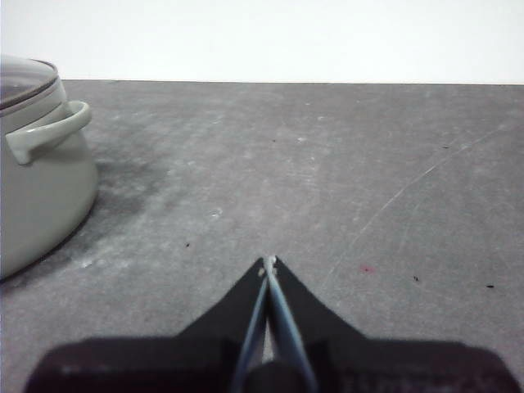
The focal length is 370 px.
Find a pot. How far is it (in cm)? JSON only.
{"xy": [36, 164], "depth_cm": 28.5}
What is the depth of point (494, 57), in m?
0.656
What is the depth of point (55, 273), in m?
0.314
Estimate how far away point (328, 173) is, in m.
0.433
